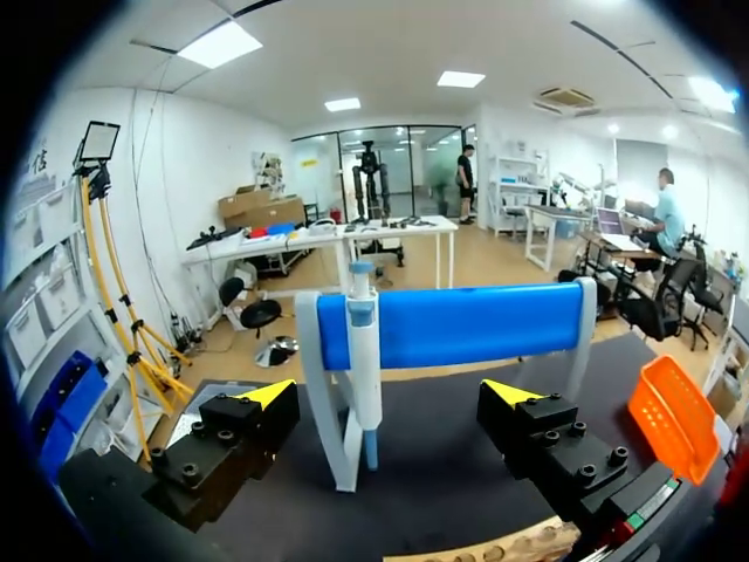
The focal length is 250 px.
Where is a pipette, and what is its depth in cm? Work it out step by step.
Location: (364, 375)
Endpoints: (350, 365), (379, 364)
Size in the image = √((379 - 350)² + (365 - 364)²) = 29 px
Physical size ≈ 2.3 cm
Distance = focal length × physical size / size in the image = 250 × 2.3 / 29 = 19.8 cm
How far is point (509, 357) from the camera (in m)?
0.212
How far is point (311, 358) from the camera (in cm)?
21.1
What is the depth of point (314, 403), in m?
0.223
